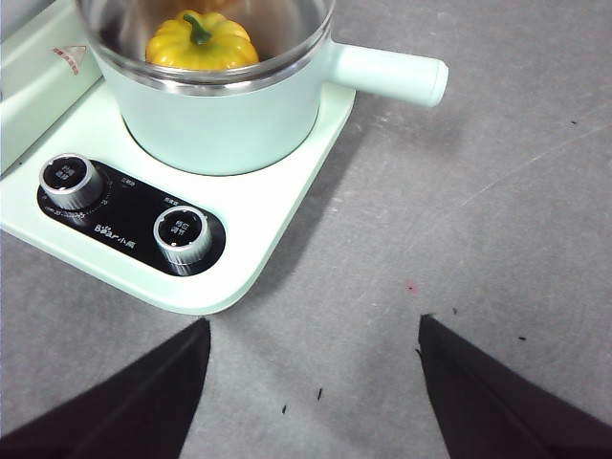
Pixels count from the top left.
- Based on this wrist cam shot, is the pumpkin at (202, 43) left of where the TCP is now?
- yes
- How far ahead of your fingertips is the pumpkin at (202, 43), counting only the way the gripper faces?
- Approx. 22.3 cm.
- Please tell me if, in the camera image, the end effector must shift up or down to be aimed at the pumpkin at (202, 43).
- In the picture, up.
